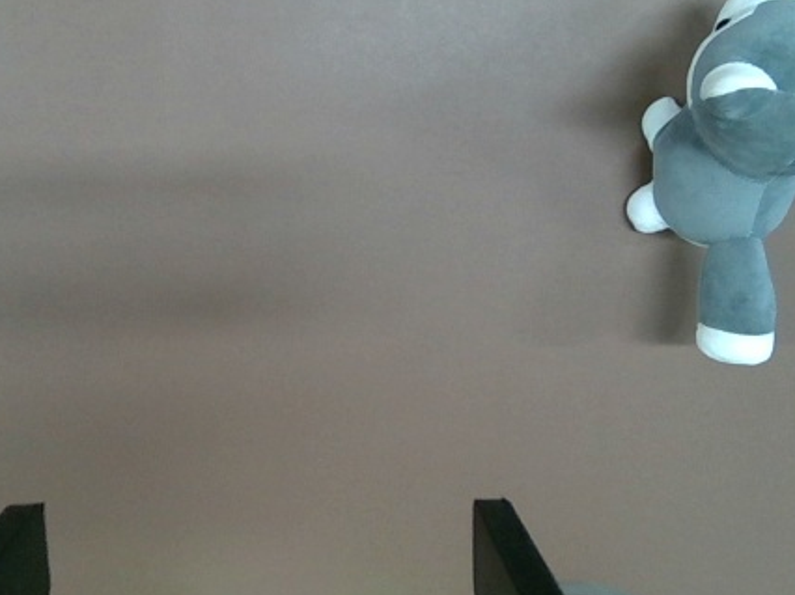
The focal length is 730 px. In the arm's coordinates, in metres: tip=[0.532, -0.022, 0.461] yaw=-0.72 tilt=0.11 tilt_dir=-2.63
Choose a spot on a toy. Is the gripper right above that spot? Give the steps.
Toy: at (792, 83)
Spot straight below the gripper: (310, 199)
Offset right in the image ≈ 0.304 m
Offset up in the image ≈ 0.093 m
Image right, in the arm's axes = (cos(yaw), sin(yaw)) = (cos(-0.72), sin(-0.72)) = (0.752, -0.659)
Image up, in the arm's axes = (-sin(yaw), cos(yaw)) = (0.659, 0.752)
Move = offset right · image right + offset up · image up = 0.304 · (0.752, -0.659) + 0.093 · (0.659, 0.752) = (0.290, -0.130) m
Goal = tip + move = (0.532, -0.022) + (0.290, -0.130) = (0.822, -0.152) m
Distance to move = √(0.290² + (-0.130)²) = 0.318 m
Lined up (within 0.02 m)? 0.318 ≥ 0.02, so no
